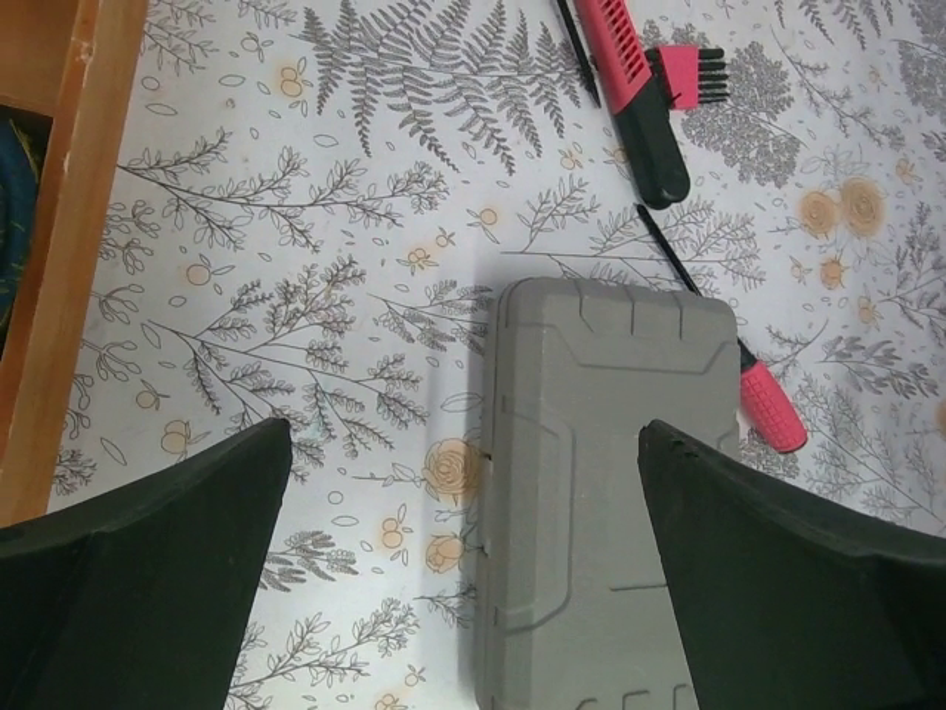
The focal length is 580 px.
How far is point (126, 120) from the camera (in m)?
0.231
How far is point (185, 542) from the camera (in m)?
0.096
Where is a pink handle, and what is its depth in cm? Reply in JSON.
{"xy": [766, 403], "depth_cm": 31.1}
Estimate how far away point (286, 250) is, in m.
0.249
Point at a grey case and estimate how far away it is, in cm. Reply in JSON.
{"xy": [593, 361], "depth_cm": 24.4}
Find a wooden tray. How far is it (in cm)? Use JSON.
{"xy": [70, 62], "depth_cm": 18.4}
